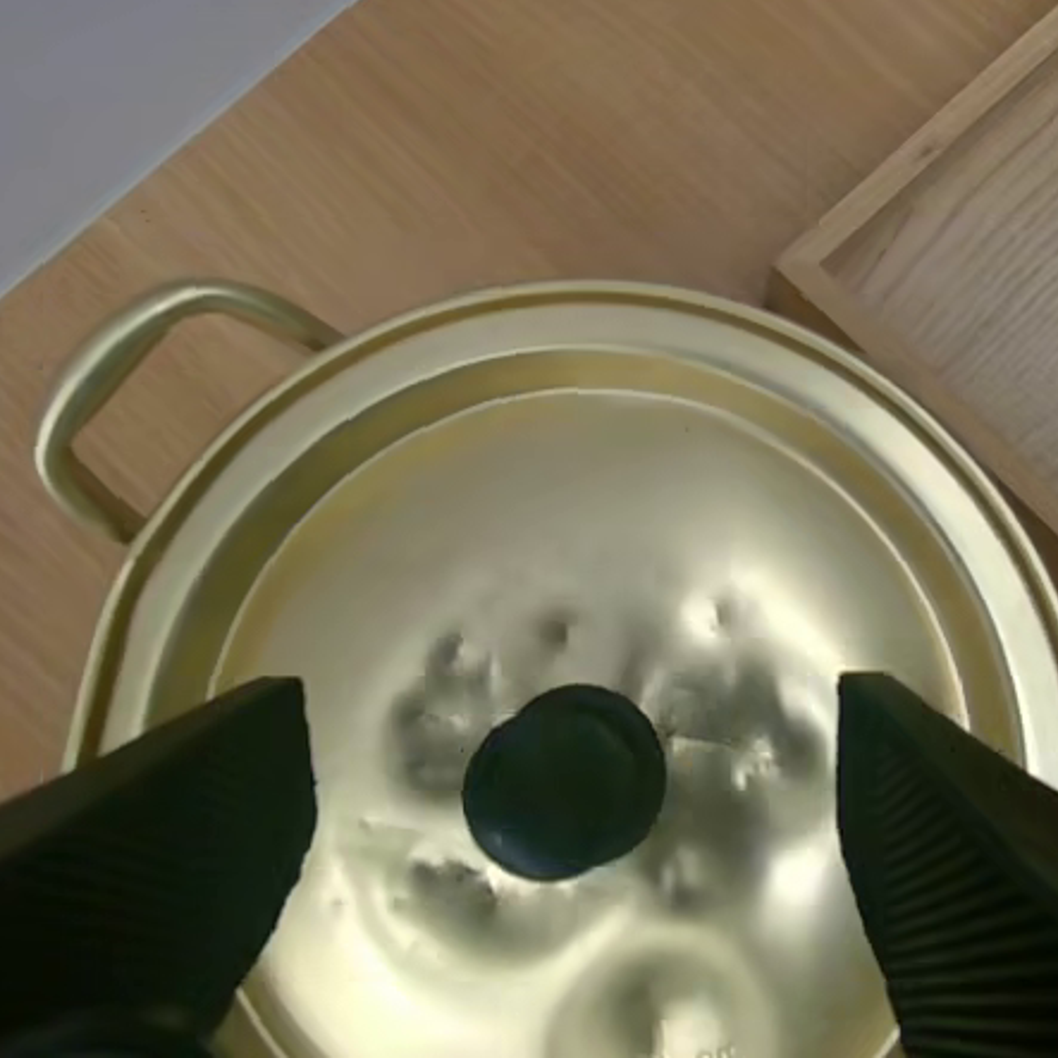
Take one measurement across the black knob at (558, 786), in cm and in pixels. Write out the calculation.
Physical span: about 3.0 cm
Opposite edges: (472, 830), (658, 737)
Span in pixels = sqrt((658 - 472)^2 + (830 - 737)^2) = 208 px
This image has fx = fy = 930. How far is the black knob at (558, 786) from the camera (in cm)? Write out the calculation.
Depth = focal length * physical span / span in pixels = 930 * 3.0 / 208 = 13.4 cm
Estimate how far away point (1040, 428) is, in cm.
22.6
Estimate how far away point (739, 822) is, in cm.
15.0
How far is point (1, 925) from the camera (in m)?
0.064
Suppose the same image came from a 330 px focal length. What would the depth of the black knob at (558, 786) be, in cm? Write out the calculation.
Depth = focal length * physical span / span in pixels = 330 * 3.0 / 208 = 4.8 cm
